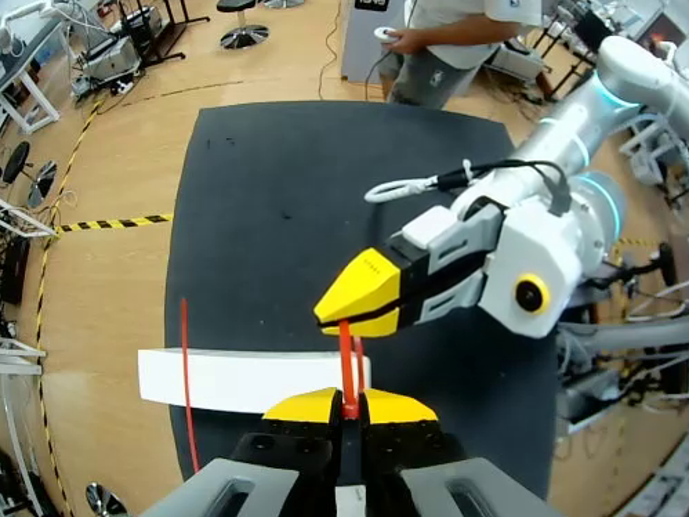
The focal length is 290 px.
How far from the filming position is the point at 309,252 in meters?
0.441

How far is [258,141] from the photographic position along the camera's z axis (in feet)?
1.592

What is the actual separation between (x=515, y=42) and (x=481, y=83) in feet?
1.558

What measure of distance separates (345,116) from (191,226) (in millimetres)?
345

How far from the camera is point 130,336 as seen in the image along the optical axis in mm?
1052

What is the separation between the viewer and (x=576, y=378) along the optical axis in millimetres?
941

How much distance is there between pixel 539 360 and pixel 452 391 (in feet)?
0.630

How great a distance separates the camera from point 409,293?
174 mm

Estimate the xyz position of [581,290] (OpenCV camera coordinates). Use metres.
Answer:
(1.027, 0.136, 0.956)

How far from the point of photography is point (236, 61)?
1.509 m

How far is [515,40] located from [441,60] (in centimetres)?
170.7

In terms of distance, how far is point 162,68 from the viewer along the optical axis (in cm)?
147.5

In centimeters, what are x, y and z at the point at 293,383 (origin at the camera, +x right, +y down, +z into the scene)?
(-5.5, 13.2, 28.8)

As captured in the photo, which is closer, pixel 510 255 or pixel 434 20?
pixel 510 255

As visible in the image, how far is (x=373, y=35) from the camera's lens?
1178mm

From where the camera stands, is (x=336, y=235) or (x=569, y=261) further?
(x=336, y=235)

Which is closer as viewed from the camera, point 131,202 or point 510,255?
point 510,255
